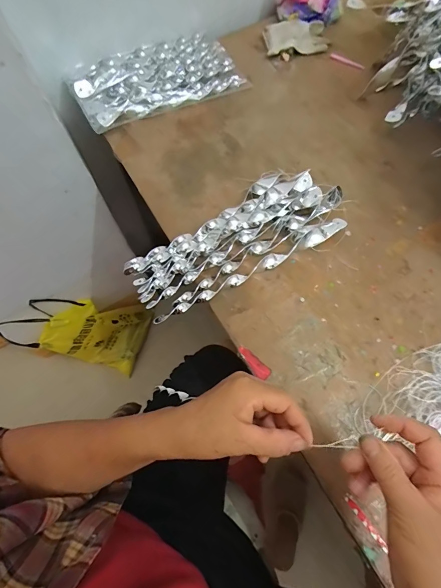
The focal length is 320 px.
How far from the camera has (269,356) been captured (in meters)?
0.395

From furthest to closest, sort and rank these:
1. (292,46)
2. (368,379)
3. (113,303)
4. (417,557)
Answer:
(113,303)
(292,46)
(368,379)
(417,557)

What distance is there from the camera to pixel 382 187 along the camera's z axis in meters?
0.502

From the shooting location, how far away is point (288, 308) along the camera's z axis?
0.424 meters

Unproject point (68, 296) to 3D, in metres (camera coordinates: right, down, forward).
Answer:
(-0.441, 0.008, 0.932)

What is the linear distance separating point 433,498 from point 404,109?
55.0 cm

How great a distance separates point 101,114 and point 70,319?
1.911 ft

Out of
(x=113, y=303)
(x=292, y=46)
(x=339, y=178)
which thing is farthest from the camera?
(x=113, y=303)

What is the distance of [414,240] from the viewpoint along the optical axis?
0.464 m

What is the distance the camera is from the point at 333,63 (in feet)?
2.088

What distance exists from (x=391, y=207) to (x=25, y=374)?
1287mm

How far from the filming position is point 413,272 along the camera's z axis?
17.34 inches

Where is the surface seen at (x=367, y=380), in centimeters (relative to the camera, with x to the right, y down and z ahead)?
(17.3, 10.2, 37.8)

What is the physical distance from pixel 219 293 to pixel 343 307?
163 millimetres

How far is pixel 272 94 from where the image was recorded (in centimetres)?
60.6

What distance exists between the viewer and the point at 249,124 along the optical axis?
0.572m

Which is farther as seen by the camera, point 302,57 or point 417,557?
point 302,57

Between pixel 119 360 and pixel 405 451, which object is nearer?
pixel 405 451

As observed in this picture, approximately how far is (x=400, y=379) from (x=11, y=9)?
0.726m

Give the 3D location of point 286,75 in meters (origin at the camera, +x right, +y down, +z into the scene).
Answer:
(0.130, -0.431, 0.633)

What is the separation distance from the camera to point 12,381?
1185mm

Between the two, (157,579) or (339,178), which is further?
(339,178)

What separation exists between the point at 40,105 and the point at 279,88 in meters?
0.424
